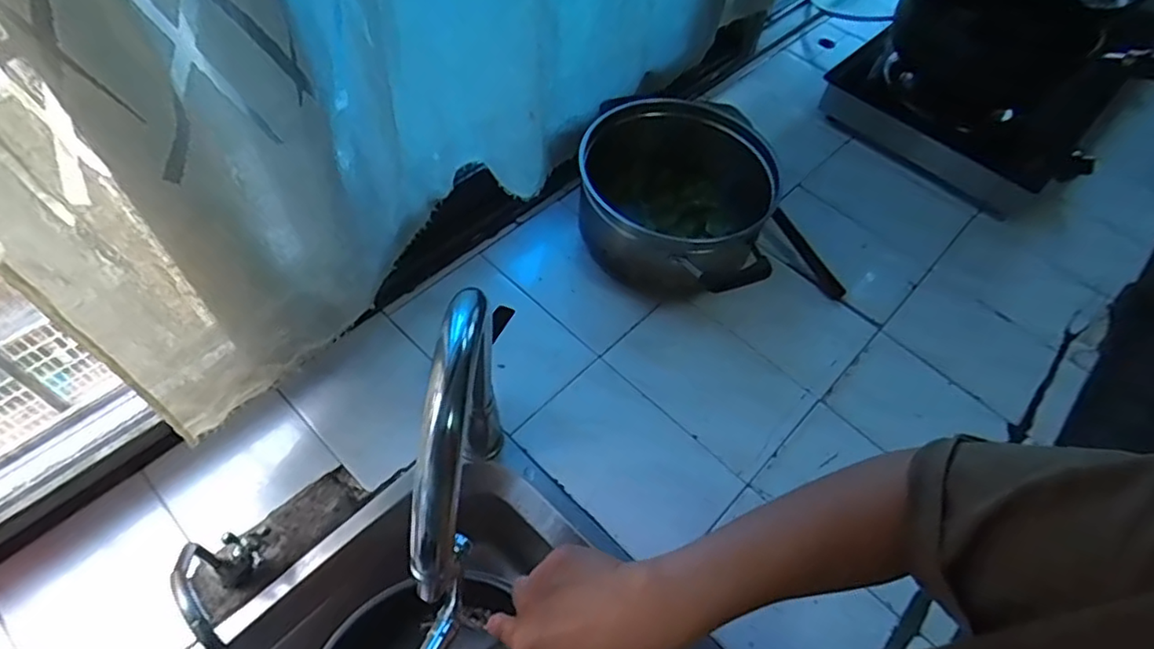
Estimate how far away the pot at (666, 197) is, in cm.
78.8
